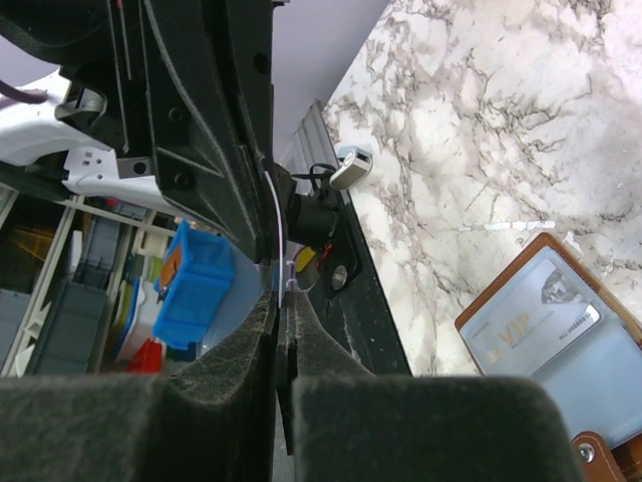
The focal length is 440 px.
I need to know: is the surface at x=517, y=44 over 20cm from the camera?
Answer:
yes
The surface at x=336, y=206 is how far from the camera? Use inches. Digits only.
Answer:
23.0
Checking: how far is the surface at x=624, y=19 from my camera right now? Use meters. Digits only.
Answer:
0.311
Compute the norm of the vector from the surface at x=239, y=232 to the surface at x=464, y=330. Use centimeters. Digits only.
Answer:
23.9
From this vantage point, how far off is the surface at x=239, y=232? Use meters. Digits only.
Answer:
0.166
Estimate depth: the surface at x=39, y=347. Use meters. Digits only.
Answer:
1.843
